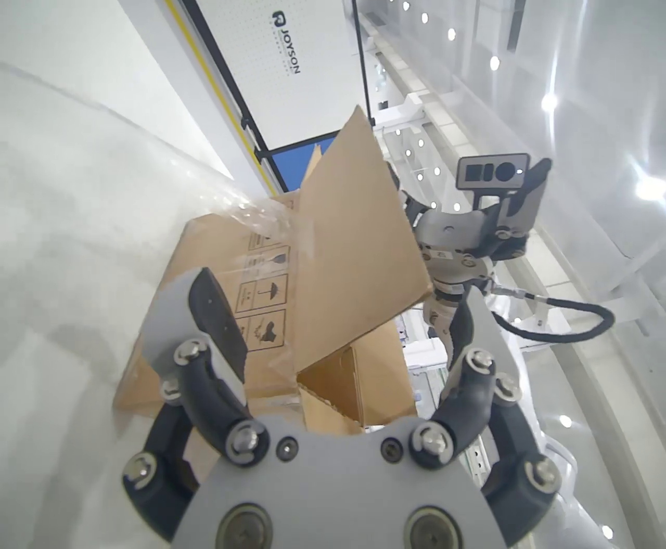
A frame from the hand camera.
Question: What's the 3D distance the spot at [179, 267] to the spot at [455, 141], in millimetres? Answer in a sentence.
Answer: The spot at [455, 141] lies at a distance from the spot at [179, 267] of about 7349 millimetres.

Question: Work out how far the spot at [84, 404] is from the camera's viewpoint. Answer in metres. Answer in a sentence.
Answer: The range from the camera to the spot at [84, 404] is 0.172 metres.

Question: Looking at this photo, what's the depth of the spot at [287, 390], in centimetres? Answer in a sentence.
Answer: In this image, the depth of the spot at [287, 390] is roughly 17.4 centimetres.

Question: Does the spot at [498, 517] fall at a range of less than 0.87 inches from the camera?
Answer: no

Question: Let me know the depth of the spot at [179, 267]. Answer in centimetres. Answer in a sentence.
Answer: Along the camera's viewing axis, the spot at [179, 267] is 27.3 centimetres out.

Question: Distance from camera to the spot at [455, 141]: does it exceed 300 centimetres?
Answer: yes

